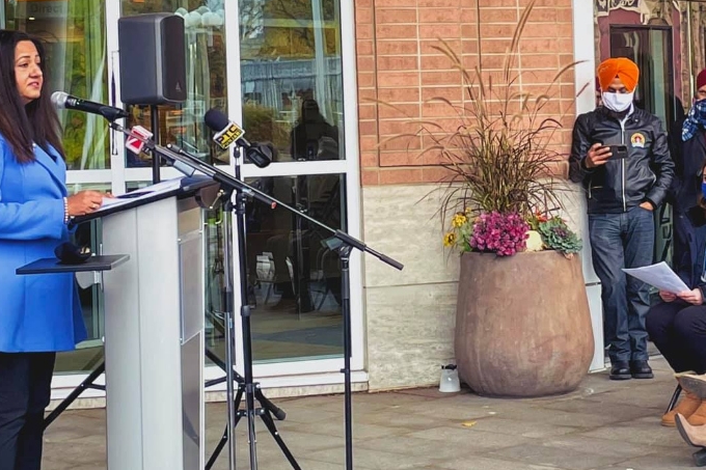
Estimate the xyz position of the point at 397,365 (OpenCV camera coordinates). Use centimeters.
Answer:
(26, 77, 843)

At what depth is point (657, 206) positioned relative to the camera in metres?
8.63

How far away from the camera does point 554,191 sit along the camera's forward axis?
28.3 ft

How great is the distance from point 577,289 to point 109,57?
2.99 meters

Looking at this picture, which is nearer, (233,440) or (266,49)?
(233,440)

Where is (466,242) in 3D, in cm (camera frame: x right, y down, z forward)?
(66, 4, 822)

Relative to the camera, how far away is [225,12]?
829cm

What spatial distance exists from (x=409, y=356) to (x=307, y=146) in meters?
1.38

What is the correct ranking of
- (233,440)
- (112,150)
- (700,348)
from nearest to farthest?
(233,440) → (700,348) → (112,150)

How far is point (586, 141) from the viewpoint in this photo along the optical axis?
8.57 metres

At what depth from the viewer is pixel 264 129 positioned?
836 centimetres

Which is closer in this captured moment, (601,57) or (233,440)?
(233,440)

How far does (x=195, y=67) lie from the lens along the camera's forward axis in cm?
828

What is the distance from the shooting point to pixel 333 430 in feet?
23.9

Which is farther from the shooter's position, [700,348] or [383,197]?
[383,197]

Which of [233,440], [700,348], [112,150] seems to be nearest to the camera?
[233,440]

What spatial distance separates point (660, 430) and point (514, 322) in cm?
121

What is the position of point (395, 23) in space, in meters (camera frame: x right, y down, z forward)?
(0.25, -1.25, 8.36)

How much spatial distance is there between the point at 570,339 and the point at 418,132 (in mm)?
1538

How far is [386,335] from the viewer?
8415 mm

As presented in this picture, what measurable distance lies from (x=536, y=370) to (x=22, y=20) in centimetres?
351

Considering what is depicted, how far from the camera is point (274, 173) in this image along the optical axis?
8.36 m

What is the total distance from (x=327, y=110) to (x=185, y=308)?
3731 millimetres
